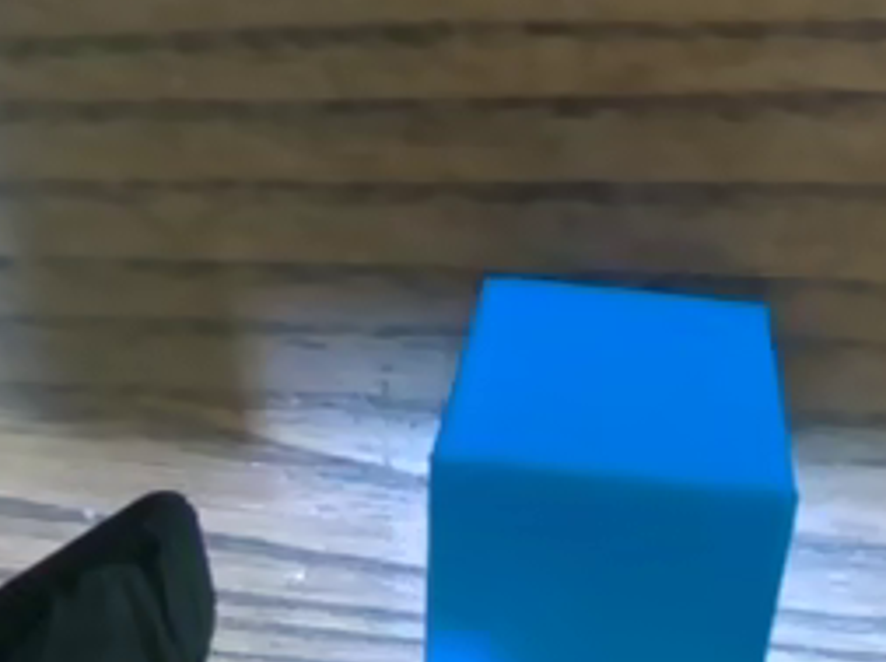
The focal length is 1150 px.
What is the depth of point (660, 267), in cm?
10.1
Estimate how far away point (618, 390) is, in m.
0.089
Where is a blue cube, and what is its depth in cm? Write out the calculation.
Location: (611, 492)
Opposite edges: (427, 492), (793, 528)
Apparent size = √((793 − 427)² + (528 − 492)²) = 368 px
True size ≈ 2.6 cm
Depth = focal length × true size / apparent size = 1150 × 2.6 / 368 = 8.1 cm
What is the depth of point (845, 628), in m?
0.118
